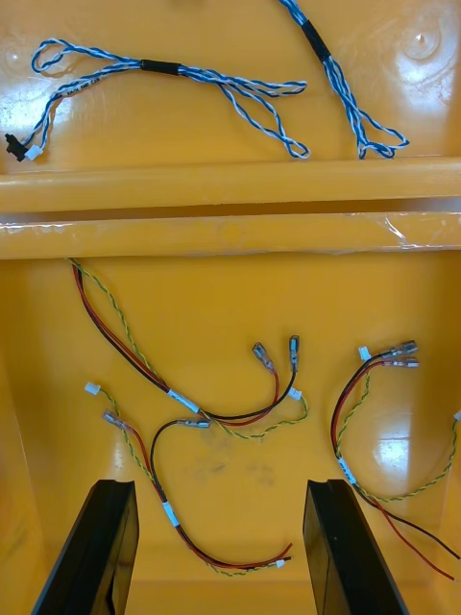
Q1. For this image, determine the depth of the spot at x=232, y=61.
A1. about 193 millimeters

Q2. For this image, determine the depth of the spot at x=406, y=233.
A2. about 155 millimeters

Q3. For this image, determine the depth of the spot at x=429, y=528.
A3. about 279 millimeters

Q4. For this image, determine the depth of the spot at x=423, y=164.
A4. about 149 millimeters

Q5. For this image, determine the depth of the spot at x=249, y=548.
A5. about 287 millimeters

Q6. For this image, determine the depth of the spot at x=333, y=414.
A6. about 248 millimeters

